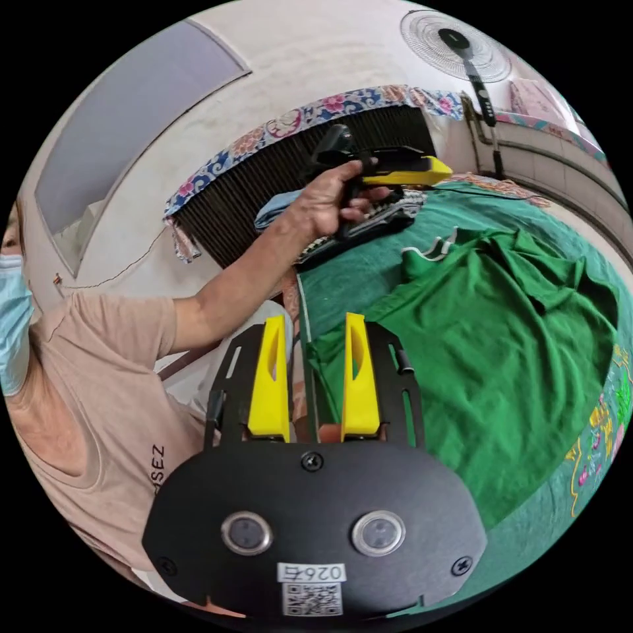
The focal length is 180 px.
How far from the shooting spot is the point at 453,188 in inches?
24.58

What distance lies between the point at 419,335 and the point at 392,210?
1.645 feet

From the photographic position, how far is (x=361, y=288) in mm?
482

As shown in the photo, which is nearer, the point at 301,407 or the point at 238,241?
the point at 301,407

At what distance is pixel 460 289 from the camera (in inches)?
12.38

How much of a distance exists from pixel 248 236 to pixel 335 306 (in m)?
0.978

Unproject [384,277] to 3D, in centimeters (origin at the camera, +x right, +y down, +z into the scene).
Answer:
(18.7, -11.9, 47.3)

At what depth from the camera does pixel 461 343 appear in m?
0.251

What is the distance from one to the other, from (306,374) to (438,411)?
0.257m

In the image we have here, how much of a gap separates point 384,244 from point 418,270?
23.5 cm

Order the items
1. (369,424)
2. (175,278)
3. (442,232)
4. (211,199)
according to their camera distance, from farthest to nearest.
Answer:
(175,278) > (211,199) > (442,232) > (369,424)

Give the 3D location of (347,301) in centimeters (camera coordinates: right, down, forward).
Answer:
(8.5, -5.2, 47.0)

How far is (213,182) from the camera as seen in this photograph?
840 mm

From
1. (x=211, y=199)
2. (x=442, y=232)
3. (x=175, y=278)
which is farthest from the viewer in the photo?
(x=175, y=278)

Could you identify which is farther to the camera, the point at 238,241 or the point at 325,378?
the point at 238,241

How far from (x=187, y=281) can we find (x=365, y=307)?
1.590 meters

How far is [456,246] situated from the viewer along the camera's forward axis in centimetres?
38.8

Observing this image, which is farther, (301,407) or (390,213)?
(390,213)

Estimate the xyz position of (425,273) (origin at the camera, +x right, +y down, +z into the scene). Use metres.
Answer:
(0.263, -0.115, 0.386)

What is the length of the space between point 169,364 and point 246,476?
2.471 metres

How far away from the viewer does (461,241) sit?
1.352 feet

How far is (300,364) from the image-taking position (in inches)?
16.79

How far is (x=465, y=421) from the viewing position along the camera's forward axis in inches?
7.03
